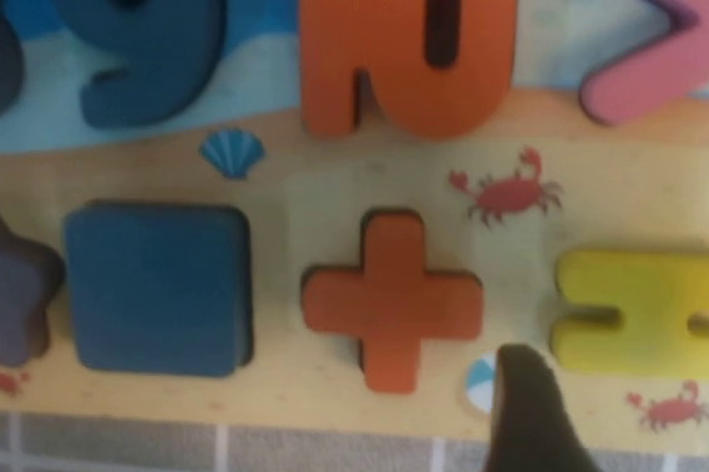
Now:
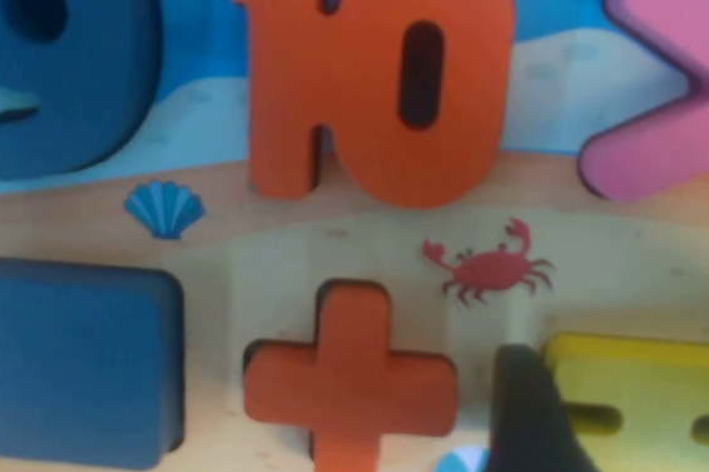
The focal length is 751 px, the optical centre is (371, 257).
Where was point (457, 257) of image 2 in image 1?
[479, 184]
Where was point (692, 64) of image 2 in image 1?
[671, 1]
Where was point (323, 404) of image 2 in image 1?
[369, 314]
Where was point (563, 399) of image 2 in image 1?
[575, 298]
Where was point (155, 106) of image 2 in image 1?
[222, 65]
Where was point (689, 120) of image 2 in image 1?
[671, 49]
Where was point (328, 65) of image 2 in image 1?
[364, 18]
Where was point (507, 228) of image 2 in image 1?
[521, 156]
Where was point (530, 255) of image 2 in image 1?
[541, 180]
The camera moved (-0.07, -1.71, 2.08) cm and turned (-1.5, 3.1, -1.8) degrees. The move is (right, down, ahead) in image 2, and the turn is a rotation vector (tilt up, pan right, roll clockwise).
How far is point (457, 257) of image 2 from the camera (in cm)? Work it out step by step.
In image 1: (479, 184)
Lens distortion: small
With the camera's turn undone = (479, 184) rotated by (1.5, -3.1, 1.8) degrees = (441, 167)
Parallax in y = 167 - 257 = -90 px
Pixels from centre = 167 - 257 = -90 px
Depth = (focal length * move down - pixels from centre * move ahead) / parallax = (751 * (-1.71) - (-90) * 2.08) / (-90) = (-1284.21 - (-187.2)) / (-90) = -1097.01 / (-90) = 12.2 cm
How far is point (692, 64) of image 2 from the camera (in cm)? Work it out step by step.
In image 1: (671, 1)
Lens distortion: small
With the camera's turn undone = (671, 1) rotated by (1.5, -3.1, 1.8) degrees = (635, -7)
Parallax in y = -7 - 64 = -71 px
Pixels from centre = -7 - 257 = -264 px
Depth = (focal length * move down - pixels from centre * move ahead) / parallax = (751 * (-1.71) - (-264) * 2.08) / (-71) = (-1284.21 - (-549.12)) / (-71) = -735.09 / (-71) = 10.4 cm
